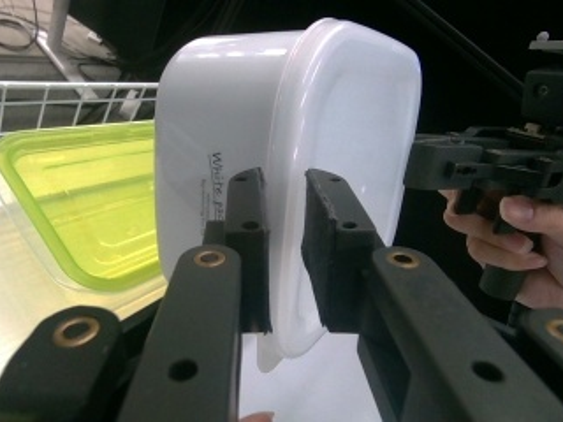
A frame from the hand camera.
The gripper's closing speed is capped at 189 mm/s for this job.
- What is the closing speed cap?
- The closing speed cap is 189 mm/s.
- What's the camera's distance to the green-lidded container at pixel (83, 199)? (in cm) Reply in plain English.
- 21.7 cm, roughly.
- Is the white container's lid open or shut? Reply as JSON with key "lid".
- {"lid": "shut"}
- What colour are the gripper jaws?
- The gripper jaws are black.
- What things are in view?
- A white lidded container, a container with a green rim, a white wire rack, black grippers and a person's hand are in view.
